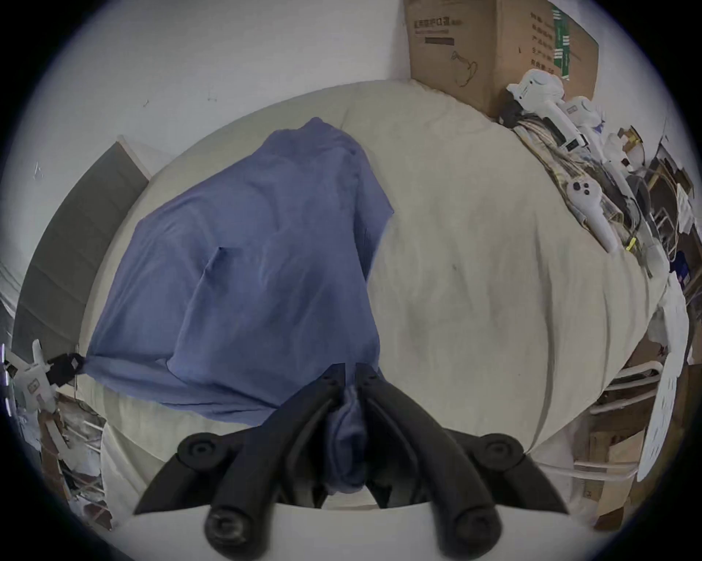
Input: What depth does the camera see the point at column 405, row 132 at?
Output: 0.307 meters.
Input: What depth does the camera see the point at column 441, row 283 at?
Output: 0.169 meters.
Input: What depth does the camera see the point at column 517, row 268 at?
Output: 0.161 meters.
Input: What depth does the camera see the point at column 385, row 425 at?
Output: 0.063 meters.
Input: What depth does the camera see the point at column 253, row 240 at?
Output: 0.219 meters.
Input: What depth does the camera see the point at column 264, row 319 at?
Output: 0.172 meters.
